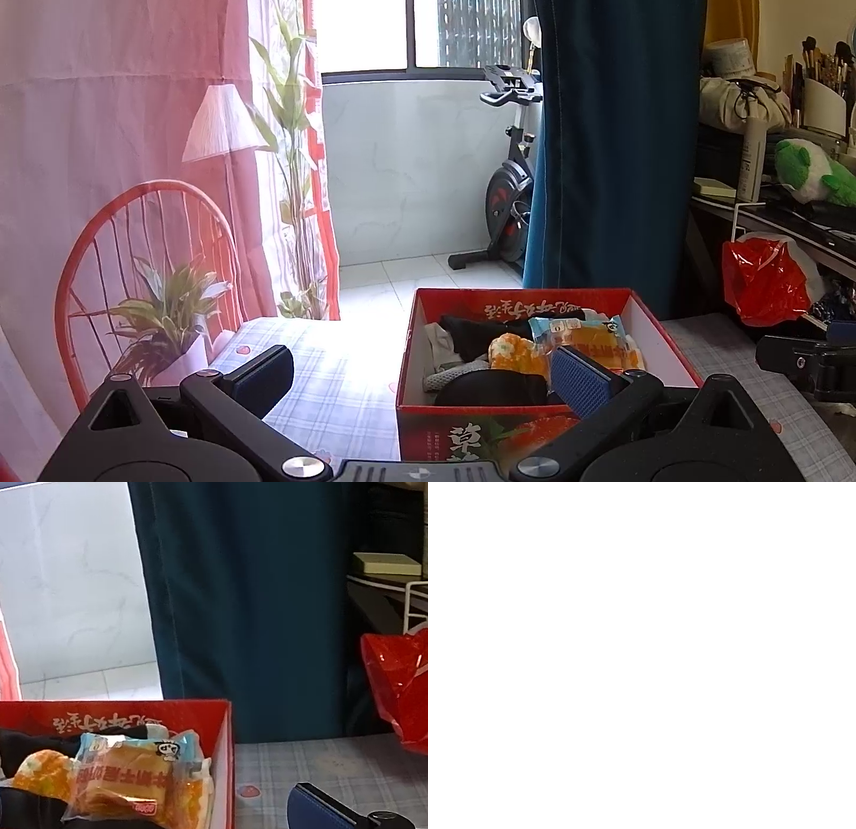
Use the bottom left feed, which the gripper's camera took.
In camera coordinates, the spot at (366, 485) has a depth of 67 cm.
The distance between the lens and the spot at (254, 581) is 58 cm.
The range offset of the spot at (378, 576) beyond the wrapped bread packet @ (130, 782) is 17 cm.
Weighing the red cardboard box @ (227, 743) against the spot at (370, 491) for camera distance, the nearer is the red cardboard box @ (227, 743).
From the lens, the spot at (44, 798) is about 38 cm away.
